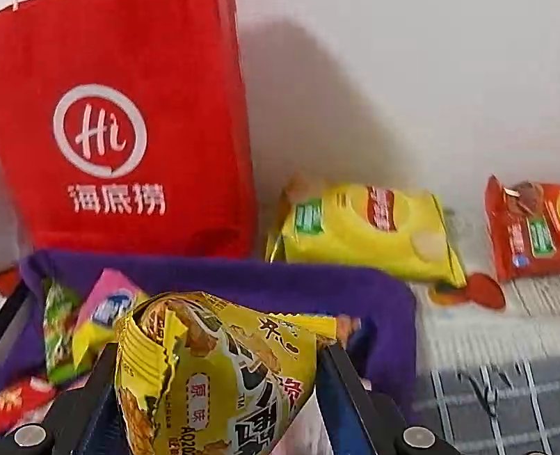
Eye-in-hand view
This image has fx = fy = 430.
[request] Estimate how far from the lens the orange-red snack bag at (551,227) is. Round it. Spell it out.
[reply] Sixteen inches.
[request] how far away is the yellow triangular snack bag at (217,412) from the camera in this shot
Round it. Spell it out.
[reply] Three inches.
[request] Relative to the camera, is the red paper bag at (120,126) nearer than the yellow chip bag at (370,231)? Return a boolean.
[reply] True
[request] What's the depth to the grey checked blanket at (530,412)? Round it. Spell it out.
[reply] Eleven inches.
